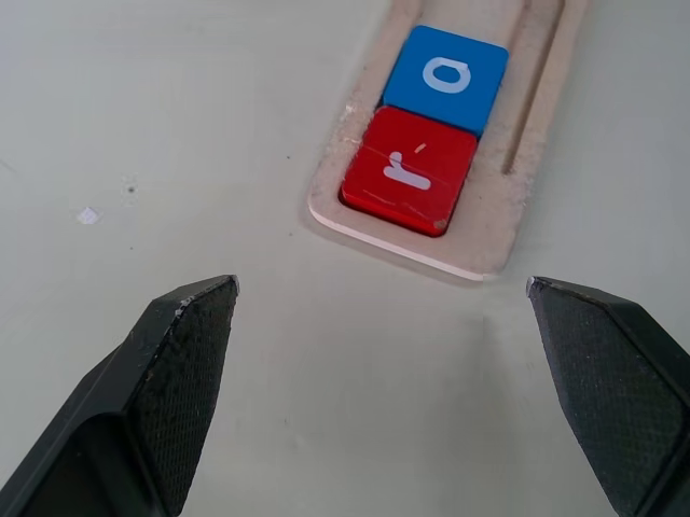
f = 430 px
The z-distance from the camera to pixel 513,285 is 0.121 m.
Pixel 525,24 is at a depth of 0.136 m.
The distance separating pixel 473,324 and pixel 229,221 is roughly 0.078 m.
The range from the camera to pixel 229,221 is 0.130 m.
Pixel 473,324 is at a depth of 0.119 m.
